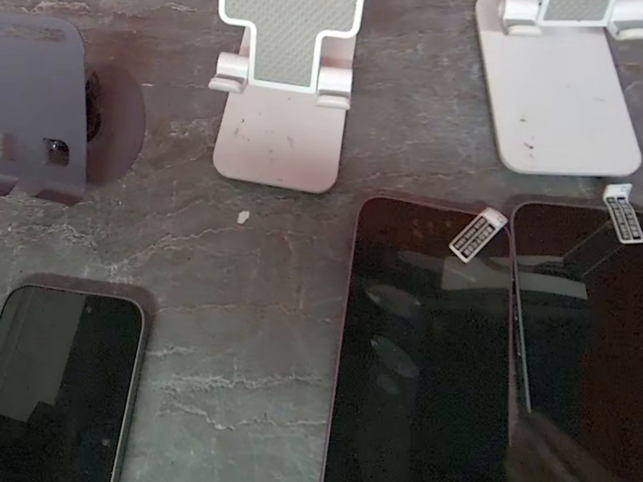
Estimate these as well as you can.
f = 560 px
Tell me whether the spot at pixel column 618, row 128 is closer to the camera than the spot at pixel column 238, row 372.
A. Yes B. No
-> B
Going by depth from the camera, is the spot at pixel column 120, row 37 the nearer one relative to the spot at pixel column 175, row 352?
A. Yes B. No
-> B
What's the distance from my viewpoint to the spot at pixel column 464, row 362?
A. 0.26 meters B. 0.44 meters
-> A
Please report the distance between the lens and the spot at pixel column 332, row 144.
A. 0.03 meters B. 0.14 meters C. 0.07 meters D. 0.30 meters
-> D
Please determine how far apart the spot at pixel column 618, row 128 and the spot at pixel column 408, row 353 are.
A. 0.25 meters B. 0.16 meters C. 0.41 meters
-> B
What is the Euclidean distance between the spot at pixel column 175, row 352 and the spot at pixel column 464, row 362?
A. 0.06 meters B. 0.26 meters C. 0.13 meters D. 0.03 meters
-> C
